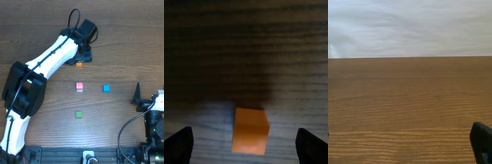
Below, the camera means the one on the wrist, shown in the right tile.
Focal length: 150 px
Please report the distance between the lens and the white wall at (426, 27). Measure in inches. Answer: 22.7 inches
What is the depth value of point (448, 83)? Measure in inches. Answer: 18.7 inches
When you look at this photo, can you tell me which of the two, point (393, 113) or point (425, 22), is positioned farther away from the camera that took it? Answer: point (425, 22)
So which is further, point (428, 95) or point (385, 33)? Answer: point (385, 33)
Which sits closer to the camera, point (459, 109) or point (444, 59), in this frame? Answer: point (459, 109)
